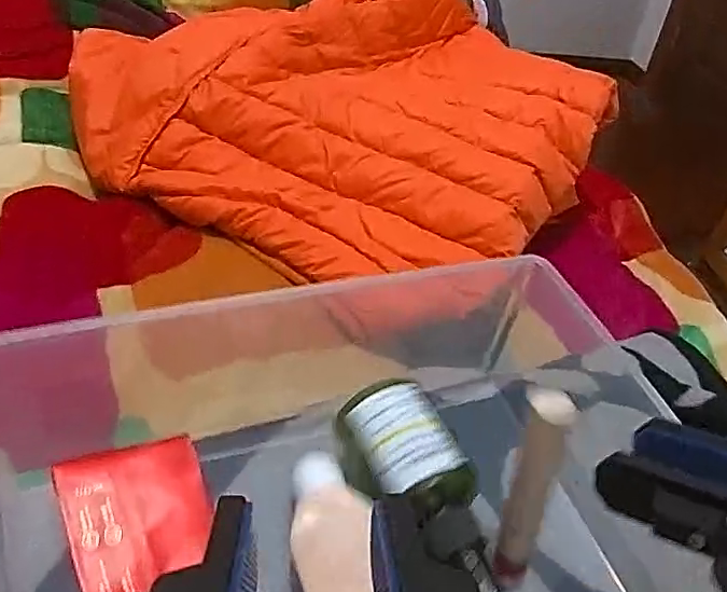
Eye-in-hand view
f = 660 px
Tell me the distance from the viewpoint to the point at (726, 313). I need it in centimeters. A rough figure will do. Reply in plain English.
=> Around 142 cm.
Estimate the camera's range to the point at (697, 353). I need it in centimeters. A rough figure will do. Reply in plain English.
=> Roughly 39 cm.
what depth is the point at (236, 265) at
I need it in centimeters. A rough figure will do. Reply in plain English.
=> Estimated at 46 cm.
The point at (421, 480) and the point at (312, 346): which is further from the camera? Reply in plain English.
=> the point at (312, 346)
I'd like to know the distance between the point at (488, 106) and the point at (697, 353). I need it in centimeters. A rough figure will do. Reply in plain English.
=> Around 28 cm, point to point.
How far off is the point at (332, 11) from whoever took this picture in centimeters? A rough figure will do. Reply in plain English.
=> Roughly 58 cm from the viewpoint.
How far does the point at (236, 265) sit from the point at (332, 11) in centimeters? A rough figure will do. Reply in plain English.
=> approx 28 cm
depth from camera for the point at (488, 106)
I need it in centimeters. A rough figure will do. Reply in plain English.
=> Estimated at 56 cm.
